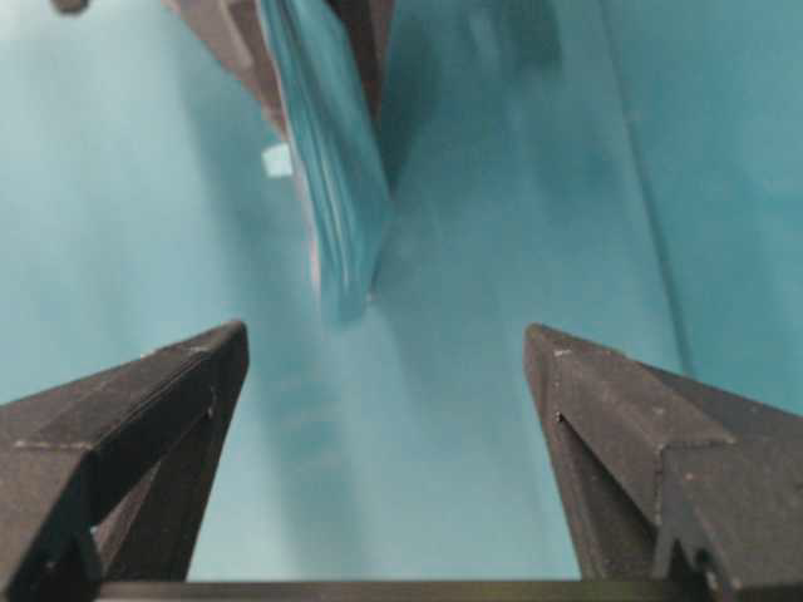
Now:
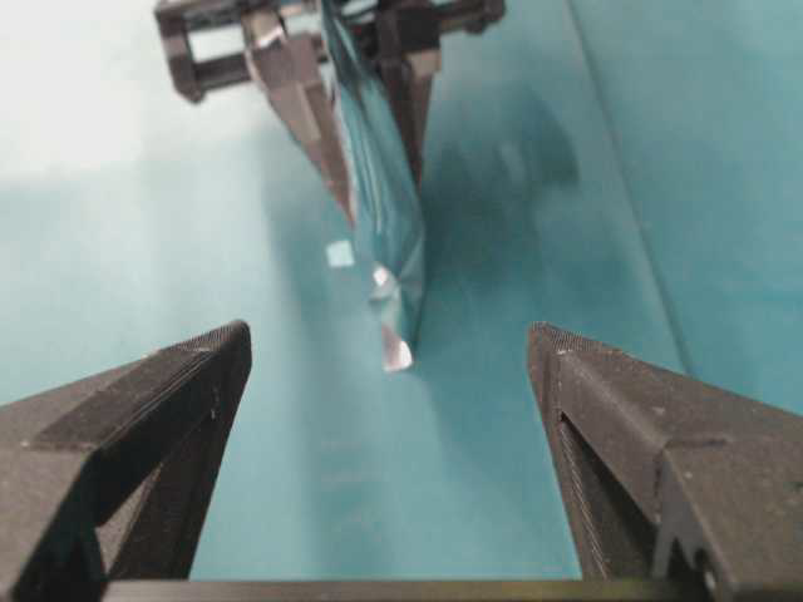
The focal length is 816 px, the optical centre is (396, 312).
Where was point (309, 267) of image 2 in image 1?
[245, 178]
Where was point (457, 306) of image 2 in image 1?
[419, 222]
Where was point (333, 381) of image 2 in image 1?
[282, 314]
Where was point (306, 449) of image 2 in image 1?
[258, 390]
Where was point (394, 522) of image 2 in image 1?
[356, 462]
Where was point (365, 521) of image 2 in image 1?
[326, 462]
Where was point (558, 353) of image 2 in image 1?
on the gripper
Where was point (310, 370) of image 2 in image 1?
[255, 302]
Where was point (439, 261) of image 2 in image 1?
[398, 168]
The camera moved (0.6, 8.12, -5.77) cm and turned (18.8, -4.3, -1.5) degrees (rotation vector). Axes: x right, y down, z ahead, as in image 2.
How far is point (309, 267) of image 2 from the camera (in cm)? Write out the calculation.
Same point in image 1: (245, 178)
Lens distortion: small
Without the rotation = (245, 178) rotated by (-18.8, 4.3, 1.5) degrees = (308, 445)
Shift in y = 445 - 267 = 178 px
Pixels from centre = 445 - 312 = 133 px
Depth = (focal length * move down - pixels from centre * move ahead) / shift = (816 * 8.12 - 133 * (-5.77)) / 178 = (6625.92 - (-767.41)) / 178 = 7393.33 / 178 = 41.5 cm
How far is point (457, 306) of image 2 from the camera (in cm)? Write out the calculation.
Same point in image 1: (419, 222)
Lens distortion: small
Without the rotation = (419, 222) rotated by (-18.8, 4.3, 1.5) degrees = (481, 495)
Shift in y = 495 - 306 = 189 px
Pixels from centre = 495 - 312 = 183 px
Depth = (focal length * move down - pixels from centre * move ahead) / shift = (816 * 8.12 - 183 * (-5.77)) / 189 = (6625.92 - (-1055.91)) / 189 = 7681.83 / 189 = 40.6 cm
